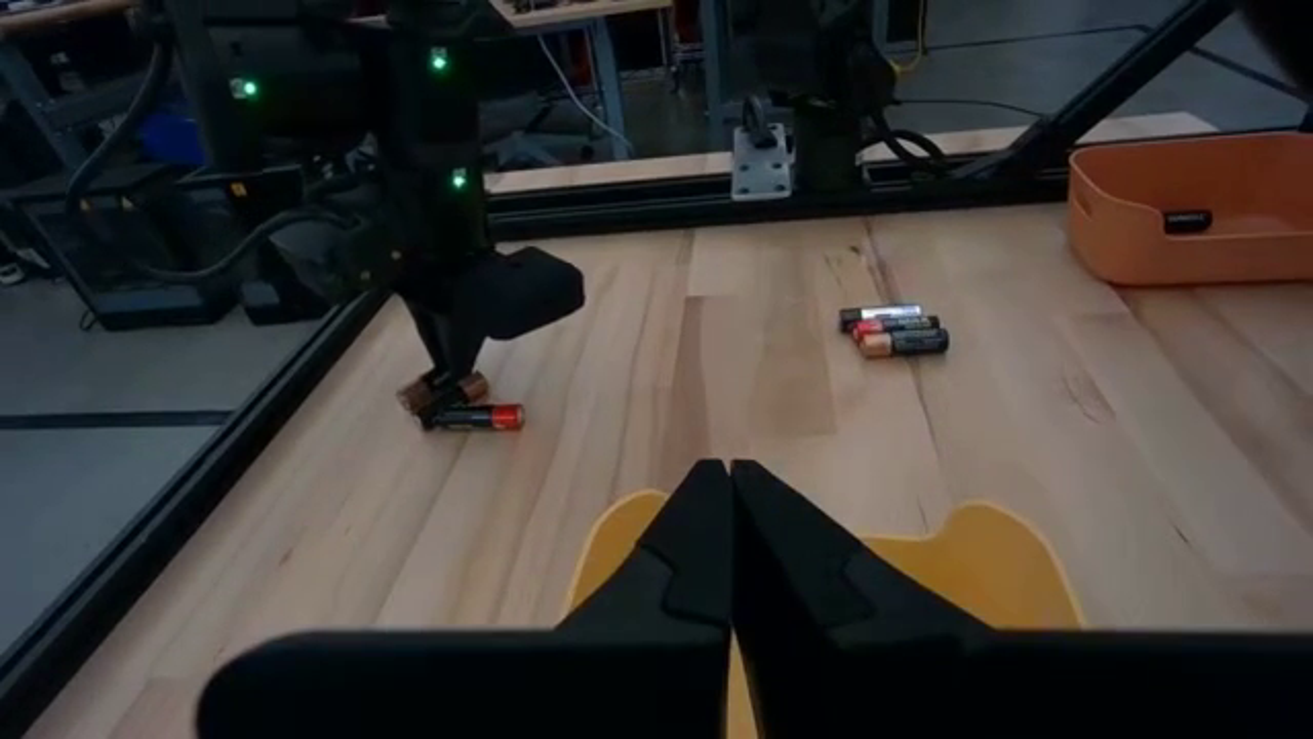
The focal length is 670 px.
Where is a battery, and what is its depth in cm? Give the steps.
Position in the image: (905, 341)
Edges: (860, 347), (948, 339)
Apparent span = √((948 − 860)² + (347 − 339)²) = 88 px
Physical span ≈ 5.0 cm
Distance from the camera = focal length × physical span ÷ apparent span = 670 × 5.0 ÷ 88 = 38.1 cm
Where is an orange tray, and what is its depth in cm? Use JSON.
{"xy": [1234, 175], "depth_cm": 45.0}
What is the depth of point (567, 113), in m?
3.19
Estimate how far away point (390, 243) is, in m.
0.33
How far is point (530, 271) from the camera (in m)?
0.35
